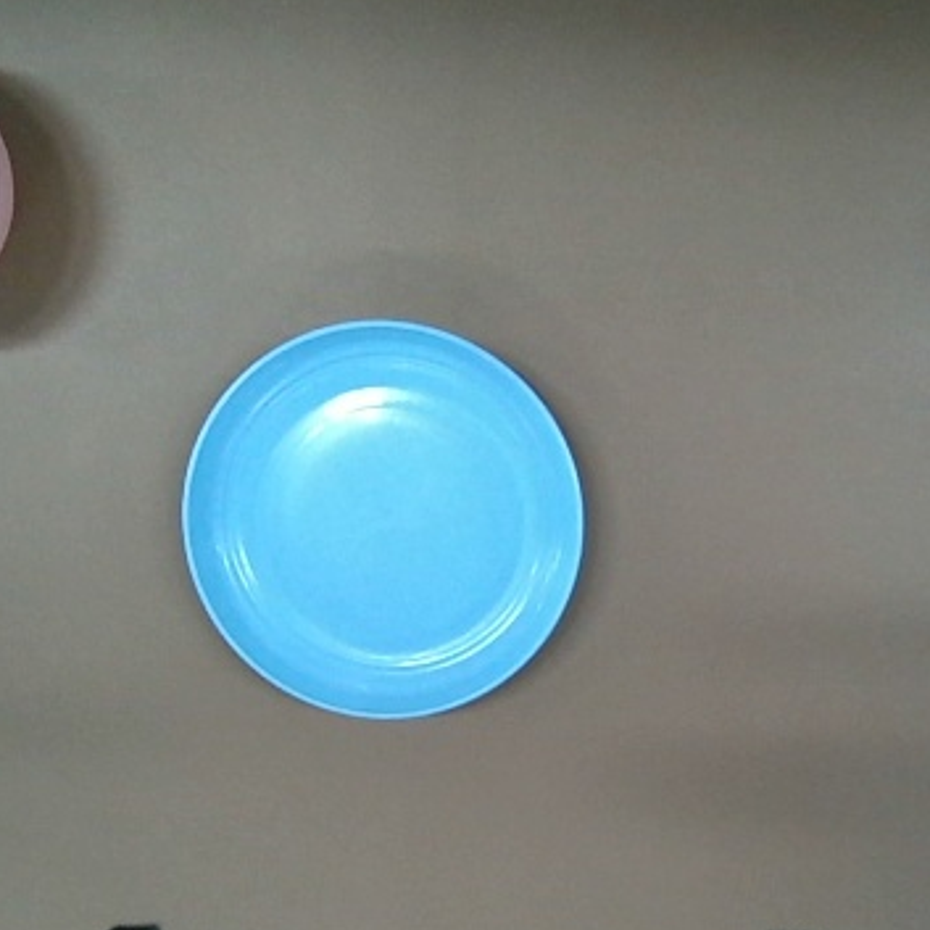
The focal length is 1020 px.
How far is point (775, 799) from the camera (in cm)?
55.4
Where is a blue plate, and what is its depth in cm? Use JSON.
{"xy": [383, 517], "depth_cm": 52.3}
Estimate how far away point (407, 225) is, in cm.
50.3
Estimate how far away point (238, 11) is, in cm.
48.6
